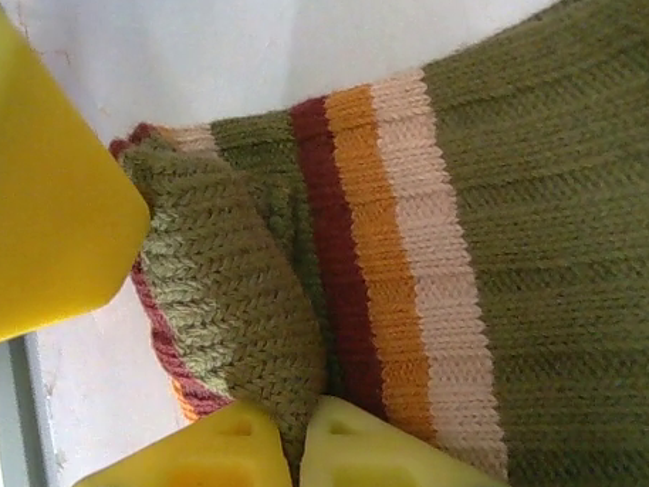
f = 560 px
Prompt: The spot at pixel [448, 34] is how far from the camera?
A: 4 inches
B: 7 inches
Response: A: 4 inches

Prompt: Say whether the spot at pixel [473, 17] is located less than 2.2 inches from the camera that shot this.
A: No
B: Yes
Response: A: No

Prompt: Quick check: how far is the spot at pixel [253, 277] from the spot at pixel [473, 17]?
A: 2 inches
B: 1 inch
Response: A: 2 inches

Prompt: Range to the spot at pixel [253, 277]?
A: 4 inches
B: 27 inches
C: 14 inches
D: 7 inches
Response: A: 4 inches

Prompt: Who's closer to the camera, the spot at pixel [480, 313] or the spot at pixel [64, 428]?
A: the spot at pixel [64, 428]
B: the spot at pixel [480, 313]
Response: B: the spot at pixel [480, 313]

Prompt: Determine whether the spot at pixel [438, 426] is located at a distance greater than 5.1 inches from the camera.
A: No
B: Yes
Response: A: No

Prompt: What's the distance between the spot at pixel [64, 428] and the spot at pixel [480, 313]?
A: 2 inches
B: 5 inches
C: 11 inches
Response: B: 5 inches

